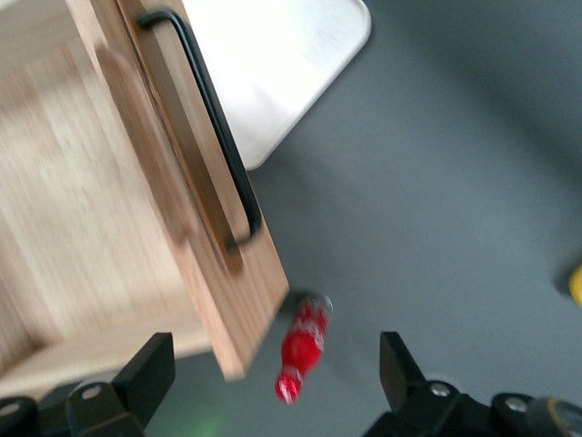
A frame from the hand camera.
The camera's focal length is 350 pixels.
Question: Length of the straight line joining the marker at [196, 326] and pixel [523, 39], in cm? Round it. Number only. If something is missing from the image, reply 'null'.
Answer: null

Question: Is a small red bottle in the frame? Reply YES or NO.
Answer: YES

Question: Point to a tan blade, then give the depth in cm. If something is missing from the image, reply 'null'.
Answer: null

